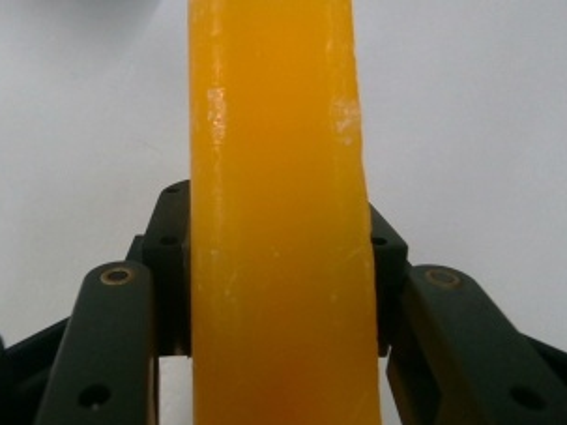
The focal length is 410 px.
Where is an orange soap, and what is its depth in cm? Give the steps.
Pixel: (283, 296)
Opposite edges: (191, 226), (369, 222)
Size in the image = sqrt((369 - 191)^2 + (226 - 222)^2) = 178 px
Physical size ≈ 3.4 cm
Depth = focal length * physical size / size in the image = 410 * 3.4 / 178 = 7.8 cm
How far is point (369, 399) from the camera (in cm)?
7.2
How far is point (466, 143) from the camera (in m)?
0.17
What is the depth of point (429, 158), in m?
0.17
